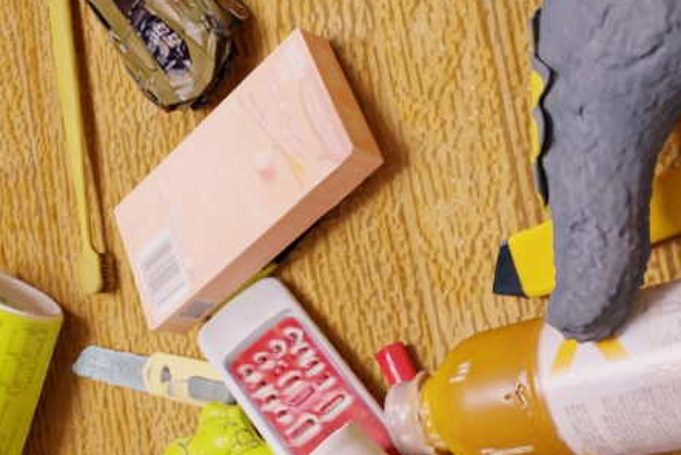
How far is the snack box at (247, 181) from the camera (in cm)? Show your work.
Edges: (135, 283), (350, 85)
True span ≈ 15.1 cm
Span in the image = sqrt((350 - 135)^2 + (283 - 85)^2) = 292 px
Focal length ≈ 1410 px
Depth = focal length * true span / span in the image = 1410 * 15.1 / 292 = 72.9 cm
